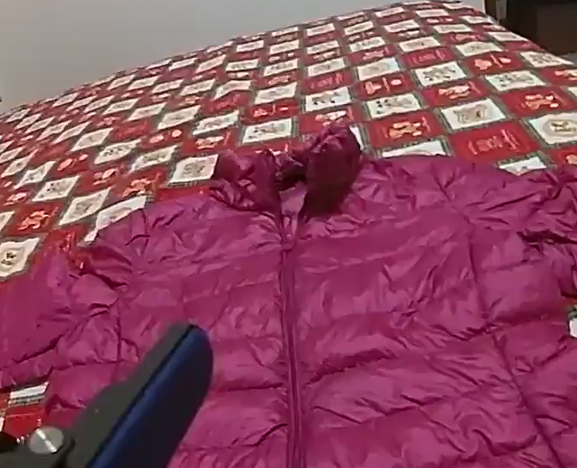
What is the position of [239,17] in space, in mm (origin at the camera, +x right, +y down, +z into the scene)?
(-236, -874, 2058)

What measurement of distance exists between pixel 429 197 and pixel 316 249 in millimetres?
108

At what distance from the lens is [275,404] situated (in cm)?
31.6

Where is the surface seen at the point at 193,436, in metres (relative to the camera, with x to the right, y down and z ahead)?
(-0.064, 0.124, 0.308)

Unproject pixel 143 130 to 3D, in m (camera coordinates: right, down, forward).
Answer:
(-0.259, -0.170, 0.887)

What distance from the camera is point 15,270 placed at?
598mm

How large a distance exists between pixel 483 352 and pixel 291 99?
62.2cm

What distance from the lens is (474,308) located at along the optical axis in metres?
0.324

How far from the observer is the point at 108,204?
2.191 feet

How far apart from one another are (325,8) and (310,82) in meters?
1.372

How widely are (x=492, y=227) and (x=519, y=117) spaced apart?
0.265 metres

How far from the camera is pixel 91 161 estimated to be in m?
0.834

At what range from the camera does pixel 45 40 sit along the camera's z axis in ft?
6.592

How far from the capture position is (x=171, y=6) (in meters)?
2.008

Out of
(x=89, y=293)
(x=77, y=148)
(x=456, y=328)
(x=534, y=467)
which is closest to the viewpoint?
(x=534, y=467)

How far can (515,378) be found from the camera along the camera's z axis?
270mm

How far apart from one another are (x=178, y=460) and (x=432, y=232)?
25.0 cm

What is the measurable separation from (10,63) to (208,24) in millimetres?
928

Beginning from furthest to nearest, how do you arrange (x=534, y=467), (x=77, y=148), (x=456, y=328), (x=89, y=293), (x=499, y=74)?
(x=77, y=148)
(x=499, y=74)
(x=89, y=293)
(x=456, y=328)
(x=534, y=467)

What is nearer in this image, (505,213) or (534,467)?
(534,467)

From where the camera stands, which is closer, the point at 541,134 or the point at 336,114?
the point at 541,134

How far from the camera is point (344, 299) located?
1.202 ft

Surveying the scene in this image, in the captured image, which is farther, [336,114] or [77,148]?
[77,148]
